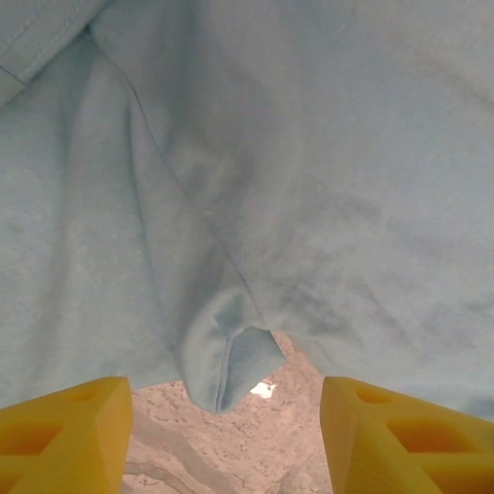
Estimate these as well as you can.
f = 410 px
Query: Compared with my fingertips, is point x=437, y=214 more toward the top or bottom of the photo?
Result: top
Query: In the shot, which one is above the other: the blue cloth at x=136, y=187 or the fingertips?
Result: the blue cloth at x=136, y=187
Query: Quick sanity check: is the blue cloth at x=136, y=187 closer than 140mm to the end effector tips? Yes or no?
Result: yes
